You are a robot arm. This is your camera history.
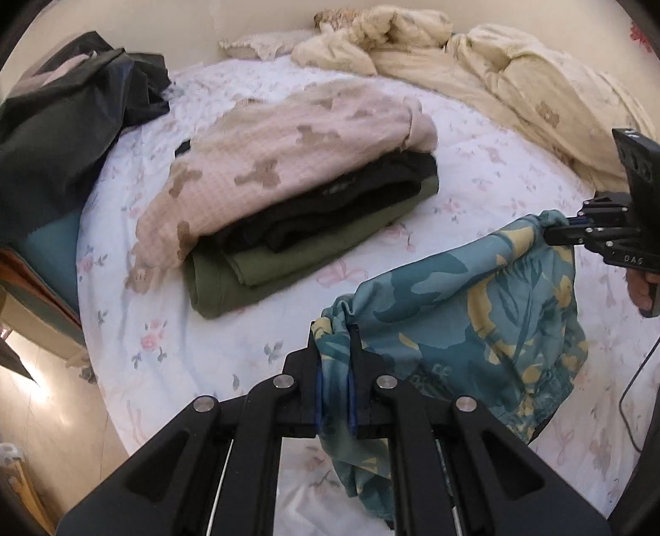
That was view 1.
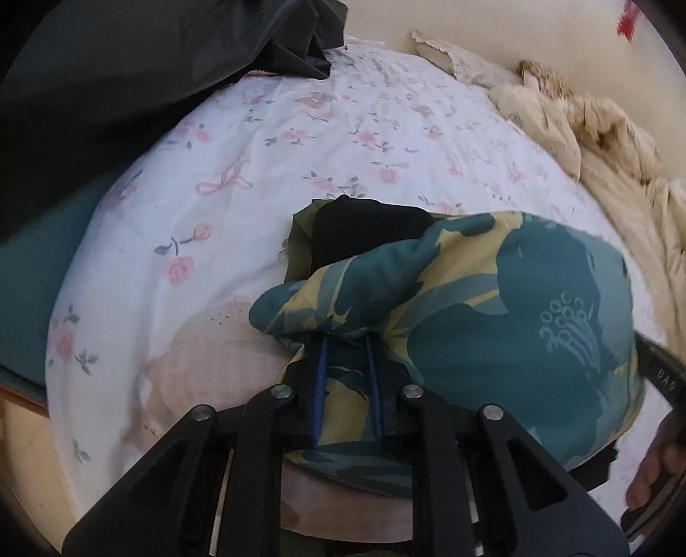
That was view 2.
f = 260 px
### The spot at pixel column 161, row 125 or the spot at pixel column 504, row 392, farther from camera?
the spot at pixel column 161, row 125

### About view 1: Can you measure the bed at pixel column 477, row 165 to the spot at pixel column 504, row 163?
about 91 millimeters

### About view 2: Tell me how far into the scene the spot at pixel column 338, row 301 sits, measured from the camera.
about 101 millimeters

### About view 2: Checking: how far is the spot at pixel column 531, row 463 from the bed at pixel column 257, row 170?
about 241 millimeters

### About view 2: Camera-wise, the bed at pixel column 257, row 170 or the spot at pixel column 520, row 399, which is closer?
the spot at pixel column 520, row 399

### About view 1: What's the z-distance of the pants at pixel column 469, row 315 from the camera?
about 148 millimeters

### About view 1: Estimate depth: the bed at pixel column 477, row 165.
about 375 millimeters

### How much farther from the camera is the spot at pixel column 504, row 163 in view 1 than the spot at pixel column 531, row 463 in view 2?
354 millimeters

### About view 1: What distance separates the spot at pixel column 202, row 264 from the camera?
about 202 millimeters

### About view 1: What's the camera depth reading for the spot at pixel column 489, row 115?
about 529 millimeters

